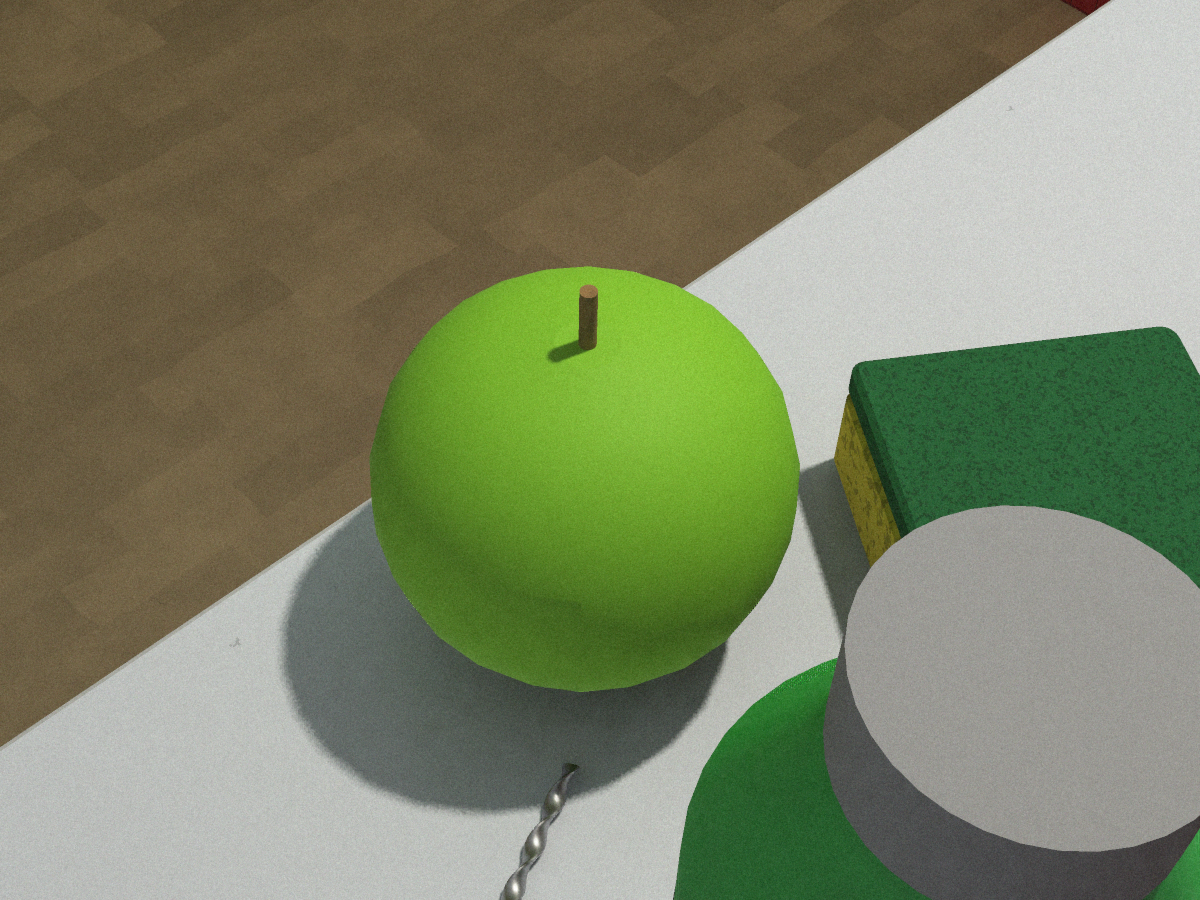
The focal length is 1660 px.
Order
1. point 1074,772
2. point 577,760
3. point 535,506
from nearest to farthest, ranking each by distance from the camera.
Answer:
point 1074,772, point 535,506, point 577,760

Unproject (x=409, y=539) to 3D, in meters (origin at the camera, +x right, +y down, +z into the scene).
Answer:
(-0.027, 0.012, 0.232)

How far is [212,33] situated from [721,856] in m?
1.819

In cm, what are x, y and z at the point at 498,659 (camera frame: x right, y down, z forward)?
(-1.4, 3.0, 23.6)

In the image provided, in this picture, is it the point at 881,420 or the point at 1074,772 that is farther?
the point at 881,420

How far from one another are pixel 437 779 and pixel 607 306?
7.7 cm

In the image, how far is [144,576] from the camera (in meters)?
1.380

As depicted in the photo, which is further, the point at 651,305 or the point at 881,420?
the point at 881,420

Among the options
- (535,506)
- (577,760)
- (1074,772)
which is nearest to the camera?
(1074,772)

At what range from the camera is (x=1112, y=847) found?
0.115 m

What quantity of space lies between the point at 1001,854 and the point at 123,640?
1.297m

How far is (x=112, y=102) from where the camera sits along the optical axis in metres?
1.763

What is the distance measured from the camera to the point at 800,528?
28.2 cm

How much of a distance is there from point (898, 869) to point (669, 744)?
0.131m

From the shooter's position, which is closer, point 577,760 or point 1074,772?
point 1074,772

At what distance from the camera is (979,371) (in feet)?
0.891

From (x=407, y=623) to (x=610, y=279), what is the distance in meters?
0.068

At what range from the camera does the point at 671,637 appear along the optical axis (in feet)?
0.758

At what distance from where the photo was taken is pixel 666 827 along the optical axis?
9.71 inches

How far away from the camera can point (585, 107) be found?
177.3 centimetres

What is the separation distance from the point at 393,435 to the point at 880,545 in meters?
0.083

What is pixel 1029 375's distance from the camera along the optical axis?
27.1 centimetres

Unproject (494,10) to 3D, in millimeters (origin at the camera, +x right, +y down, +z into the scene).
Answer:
(-119, -497, 1878)
